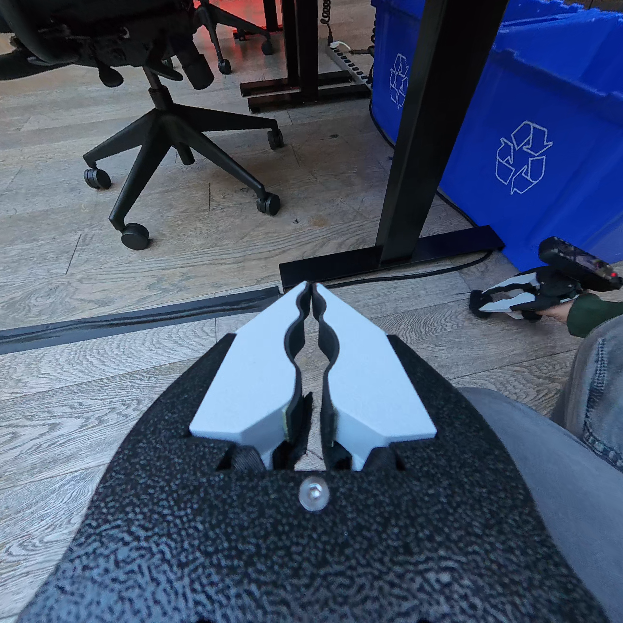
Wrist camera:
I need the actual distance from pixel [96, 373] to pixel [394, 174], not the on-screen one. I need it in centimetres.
Approximately 71.2 cm

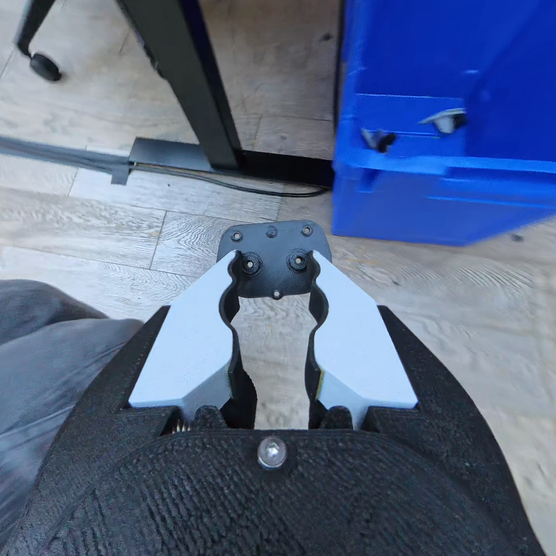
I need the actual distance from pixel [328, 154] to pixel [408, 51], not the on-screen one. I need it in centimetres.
Approximately 28.2 cm

